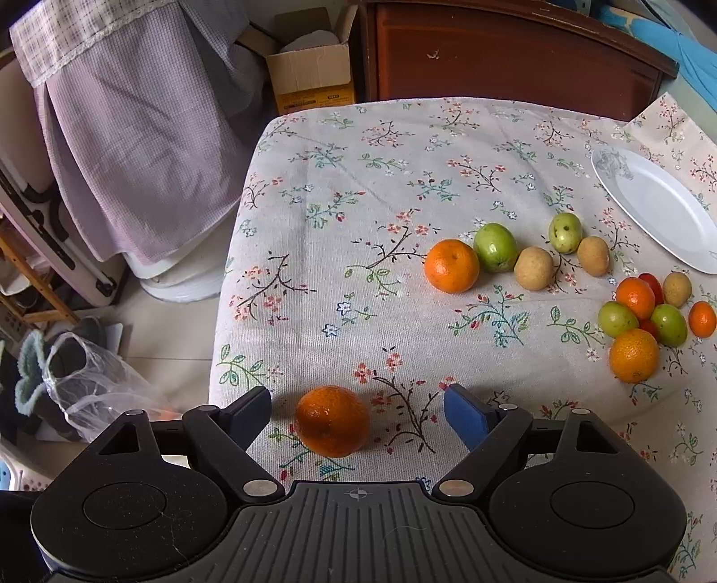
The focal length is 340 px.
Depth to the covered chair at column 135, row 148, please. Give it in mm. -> ~362 mm
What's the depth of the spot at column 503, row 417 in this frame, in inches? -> ~3.9 in
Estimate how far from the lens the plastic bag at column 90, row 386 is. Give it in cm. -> ~36.3 cm
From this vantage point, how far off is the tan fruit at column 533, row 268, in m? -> ~0.186 m
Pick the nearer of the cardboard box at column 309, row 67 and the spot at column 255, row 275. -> the spot at column 255, row 275
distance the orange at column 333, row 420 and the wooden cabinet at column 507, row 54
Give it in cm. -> ~43.2 cm
